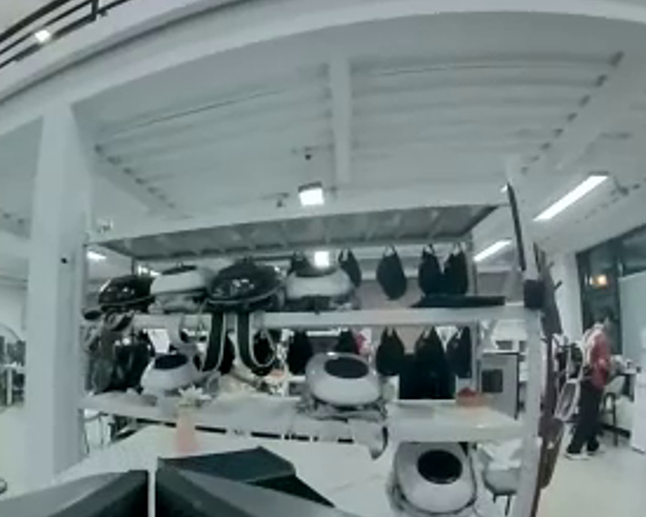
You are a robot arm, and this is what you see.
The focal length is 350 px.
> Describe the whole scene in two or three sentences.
A large indoor space with a pale ceiling has a shelving rack in the middle, holding rounded black and white objects, some with straps hanging down. Dark pointed shapes hang in rows on the right part of the rack. A person stands in the background on the right, and dark angular parts stick up at the bottom of the view.
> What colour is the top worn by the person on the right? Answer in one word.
Red
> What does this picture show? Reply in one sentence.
It shows a rack of shelves holding rounded black and white equipment in a bright indoor workspace, with a person standing off to one side.
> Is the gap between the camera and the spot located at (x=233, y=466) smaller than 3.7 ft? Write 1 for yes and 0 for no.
1
